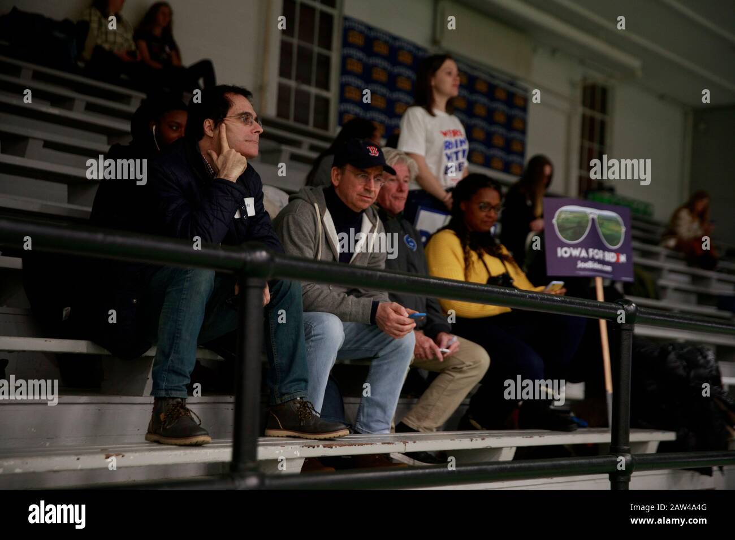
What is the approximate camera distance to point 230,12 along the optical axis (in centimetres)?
768

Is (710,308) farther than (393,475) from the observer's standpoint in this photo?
Yes

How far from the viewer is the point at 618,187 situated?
1204 cm

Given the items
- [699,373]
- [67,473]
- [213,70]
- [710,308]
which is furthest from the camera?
[710,308]

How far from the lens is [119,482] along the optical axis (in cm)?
236

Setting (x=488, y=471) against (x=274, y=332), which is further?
(x=274, y=332)

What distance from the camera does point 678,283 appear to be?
8633mm

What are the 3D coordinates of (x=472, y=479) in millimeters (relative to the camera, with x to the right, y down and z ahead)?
(222, 443, 1776)

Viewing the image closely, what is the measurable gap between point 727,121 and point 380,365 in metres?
12.0

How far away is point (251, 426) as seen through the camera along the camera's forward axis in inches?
56.9

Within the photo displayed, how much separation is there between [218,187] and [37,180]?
227cm

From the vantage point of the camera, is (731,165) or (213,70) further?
(731,165)

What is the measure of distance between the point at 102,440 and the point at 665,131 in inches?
481

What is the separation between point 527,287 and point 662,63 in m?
8.98

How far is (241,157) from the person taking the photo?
8.38 feet

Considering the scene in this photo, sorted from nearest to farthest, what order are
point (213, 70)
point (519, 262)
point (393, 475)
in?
point (393, 475), point (519, 262), point (213, 70)

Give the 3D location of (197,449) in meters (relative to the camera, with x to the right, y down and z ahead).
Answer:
(-0.42, 0.44, 2.08)

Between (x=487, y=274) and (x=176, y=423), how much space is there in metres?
1.88

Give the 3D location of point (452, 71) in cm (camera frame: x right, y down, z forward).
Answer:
(43, -102, 431)

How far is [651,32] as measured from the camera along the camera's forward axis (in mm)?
10750

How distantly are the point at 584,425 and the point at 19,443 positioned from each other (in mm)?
2438

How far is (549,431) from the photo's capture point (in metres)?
3.44

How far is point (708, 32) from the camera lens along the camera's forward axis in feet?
35.5
